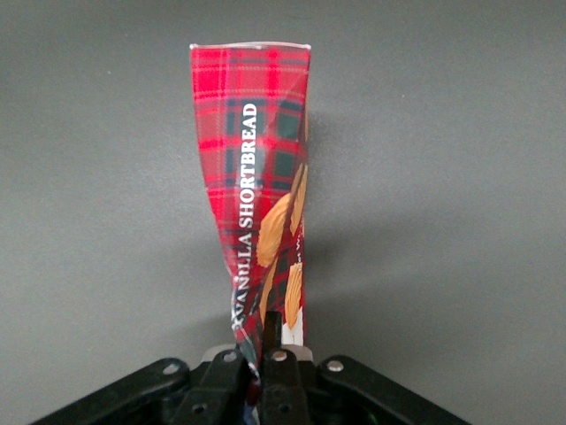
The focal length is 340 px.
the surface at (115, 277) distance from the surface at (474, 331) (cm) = 24
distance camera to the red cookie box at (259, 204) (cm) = 11
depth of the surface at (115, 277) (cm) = 23
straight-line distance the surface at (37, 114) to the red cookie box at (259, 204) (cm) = 21
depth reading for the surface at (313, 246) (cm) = 22
